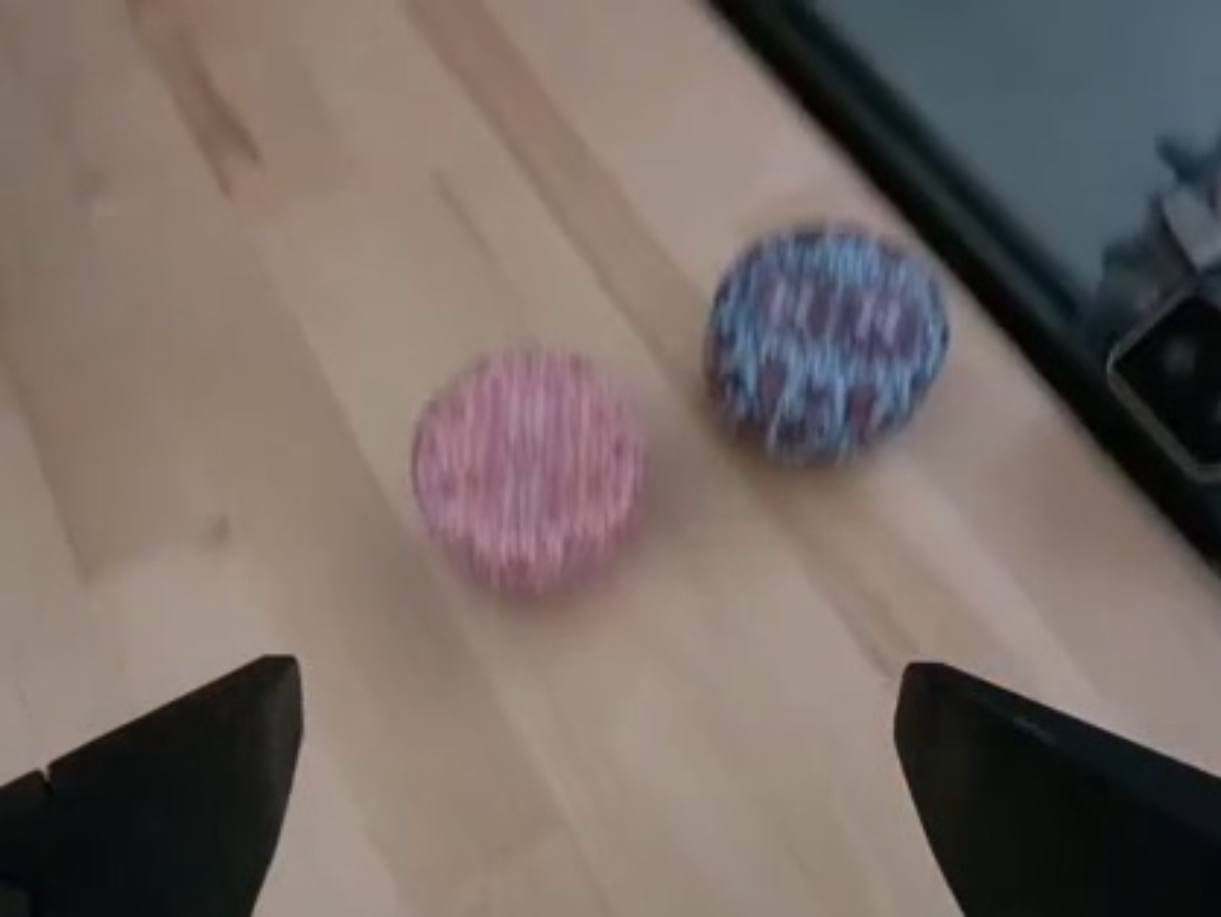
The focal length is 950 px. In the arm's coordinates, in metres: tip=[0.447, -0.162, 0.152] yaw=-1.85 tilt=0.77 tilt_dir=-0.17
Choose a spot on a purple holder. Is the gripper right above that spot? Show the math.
Purple holder: at (825, 340)
Where the gripper would land: (613, 842)
Error right in the image: about 0.061 m
Error up in the image: about 0.120 m
Image right, in the arm's axes = (cos(yaw), sin(yaw)) = (cos(-1.85), sin(-1.85)) = (-0.276, -0.961)
Image up, in the arm's axes = (-sin(yaw), cos(yaw)) = (0.961, -0.276)
Move = error right * image right + error up * image up = 0.061 * (-0.276, -0.961) + 0.120 * (0.961, -0.276) = (0.098, -0.092) m
Goal = tip + move = (0.447, -0.162) + (0.098, -0.092) = (0.545, -0.254) m
Distance to move = sqrt(0.098^2 + (-0.092)^2) = 0.134 m
Lined up (within 0.02 m)? 0.134 >= 0.02, so no
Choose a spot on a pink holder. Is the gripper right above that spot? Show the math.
Pink holder: at (530, 474)
Where the gripper would land: (613, 842)
Error right in the image: about -0.017 m
Error up in the image: about 0.088 m
Image right, in the arm's axes = (cos(yaw), sin(yaw)) = (cos(-1.85), sin(-1.85)) = (-0.276, -0.961)
Image up, in the arm's axes = (-sin(yaw), cos(yaw)) = (0.961, -0.276)
Move = error right * image right + error up * image up = -0.017 * (-0.276, -0.961) + 0.088 * (0.961, -0.276) = (0.089, -0.008) m
Goal = tip + move = (0.447, -0.162) + (0.089, -0.008) = (0.536, -0.170) m
Distance to move = sqrt(0.089^2 + (-0.008)^2) = 0.089 m
Lined up (within 0.02 m)? 0.089 >= 0.02, so no
